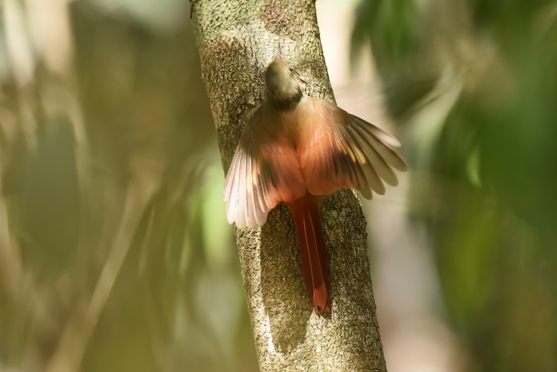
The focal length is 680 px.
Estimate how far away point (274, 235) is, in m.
0.372
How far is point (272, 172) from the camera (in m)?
0.362
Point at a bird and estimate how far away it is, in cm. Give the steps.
Pixel: (305, 166)
Edge pixels: (278, 50), (316, 313)
Span in pixels = √((316 - 278)² + (313 - 50)²) = 266 px
Actual span ≈ 14.3 cm
Distance from the camera = focal length × actual span / span in pixels = 680 × 14.3 / 266 = 36.6 cm
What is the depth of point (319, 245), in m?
0.358
